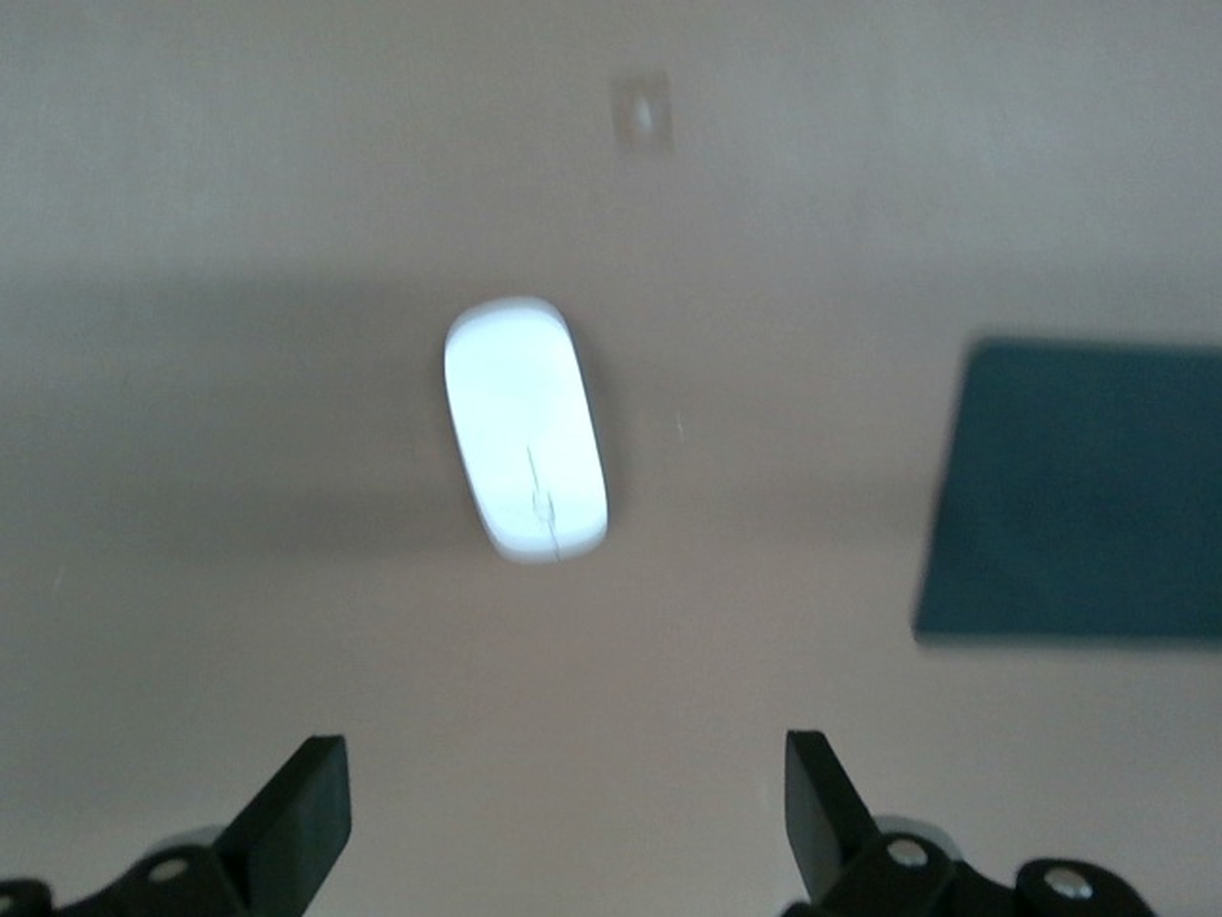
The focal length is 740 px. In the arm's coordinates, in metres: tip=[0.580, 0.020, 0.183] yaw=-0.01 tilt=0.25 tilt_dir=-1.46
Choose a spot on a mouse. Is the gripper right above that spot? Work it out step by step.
Mouse: at (526, 453)
Spot straight below the gripper: (581, 469)
Offset right in the image ~ -0.025 m
Offset up in the image ~ 0.009 m
Image right, in the arm's axes = (cos(yaw), sin(yaw)) = (cos(-0.01), sin(-0.01)) = (1.000, -0.010)
Image up, in the arm's axes = (-sin(yaw), cos(yaw)) = (0.010, 1.000)
Move = offset right * image right + offset up * image up = -0.025 * (1.000, -0.010) + 0.009 * (0.010, 1.000) = (-0.025, 0.009) m
Goal = tip + move = (0.580, 0.020) + (-0.025, 0.009) = (0.555, 0.029) m
Length of the move = sqrt((-0.025)**2 + 0.009**2) = 0.027 m
Lined up (within 0.02 m)? 0.027 >= 0.02, so no
